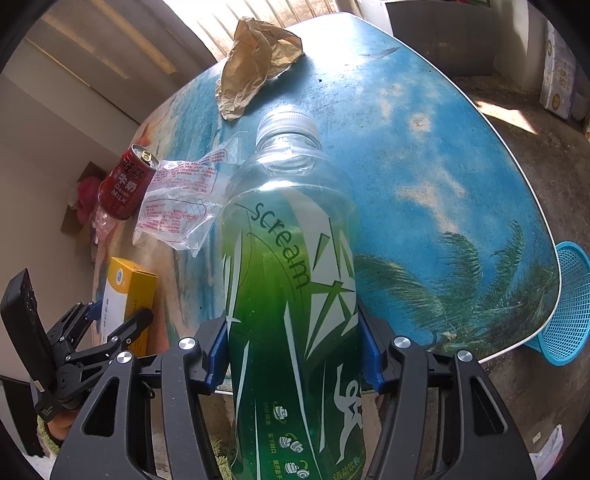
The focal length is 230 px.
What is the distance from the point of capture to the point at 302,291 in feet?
0.27

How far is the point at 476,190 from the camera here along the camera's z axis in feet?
0.36

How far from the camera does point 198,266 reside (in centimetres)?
18.4

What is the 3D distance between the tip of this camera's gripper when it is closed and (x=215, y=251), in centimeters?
8.7

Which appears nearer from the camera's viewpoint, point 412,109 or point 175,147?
point 412,109

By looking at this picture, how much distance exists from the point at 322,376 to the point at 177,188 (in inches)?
6.84

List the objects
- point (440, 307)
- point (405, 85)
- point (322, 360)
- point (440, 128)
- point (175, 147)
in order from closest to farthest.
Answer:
point (322, 360), point (440, 307), point (440, 128), point (405, 85), point (175, 147)

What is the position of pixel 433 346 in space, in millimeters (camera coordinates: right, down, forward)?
(77, 56, 98)

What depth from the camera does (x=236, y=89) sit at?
9.93 inches

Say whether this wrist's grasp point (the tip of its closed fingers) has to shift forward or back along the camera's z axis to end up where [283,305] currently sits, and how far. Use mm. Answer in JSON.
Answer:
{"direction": "back", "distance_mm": 48}

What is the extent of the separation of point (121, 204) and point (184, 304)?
0.18 m

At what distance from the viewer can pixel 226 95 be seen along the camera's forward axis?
261 mm

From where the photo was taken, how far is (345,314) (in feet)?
0.28

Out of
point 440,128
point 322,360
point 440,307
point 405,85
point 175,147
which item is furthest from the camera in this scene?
point 175,147

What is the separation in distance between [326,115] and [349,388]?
0.20 meters

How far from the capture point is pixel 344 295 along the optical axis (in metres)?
0.09

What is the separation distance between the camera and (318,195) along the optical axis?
0.309 feet

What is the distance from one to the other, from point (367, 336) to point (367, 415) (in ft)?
0.21

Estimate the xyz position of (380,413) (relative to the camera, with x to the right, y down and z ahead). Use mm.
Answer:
(51, 98, 98)

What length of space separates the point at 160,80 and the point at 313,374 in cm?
129.7

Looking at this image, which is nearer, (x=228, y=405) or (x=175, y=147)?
(x=228, y=405)

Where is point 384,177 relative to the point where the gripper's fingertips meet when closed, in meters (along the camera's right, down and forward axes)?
(0.060, -0.082, 0.011)

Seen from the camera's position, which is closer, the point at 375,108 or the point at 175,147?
the point at 375,108

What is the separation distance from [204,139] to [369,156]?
0.20 m

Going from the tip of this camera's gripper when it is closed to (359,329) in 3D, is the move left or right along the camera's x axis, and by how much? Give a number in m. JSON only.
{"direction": "right", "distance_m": 0.028}

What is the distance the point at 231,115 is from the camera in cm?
23.6

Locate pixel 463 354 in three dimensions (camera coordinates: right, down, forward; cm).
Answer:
(6.6, 4.2, 6.1)
